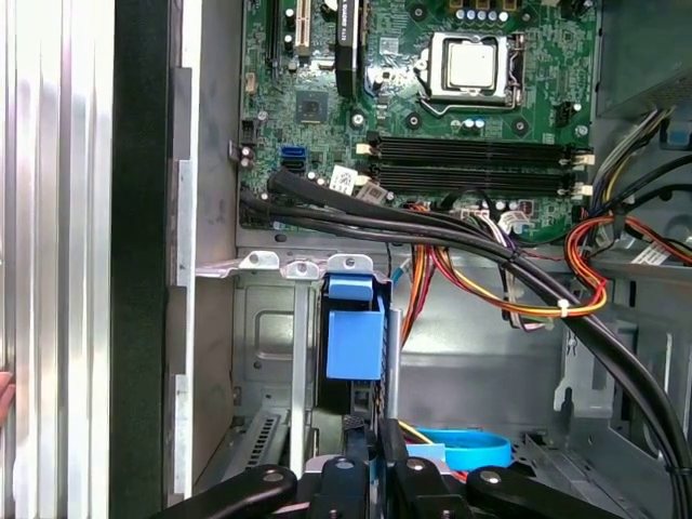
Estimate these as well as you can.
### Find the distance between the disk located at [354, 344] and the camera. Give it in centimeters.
16.2 cm.

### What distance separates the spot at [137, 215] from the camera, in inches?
5.6 in.

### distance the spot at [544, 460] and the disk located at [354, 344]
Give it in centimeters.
21.0 cm.

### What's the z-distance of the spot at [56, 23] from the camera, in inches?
12.1 in.

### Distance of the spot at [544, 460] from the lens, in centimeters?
28.9 cm.

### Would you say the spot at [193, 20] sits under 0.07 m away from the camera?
No.

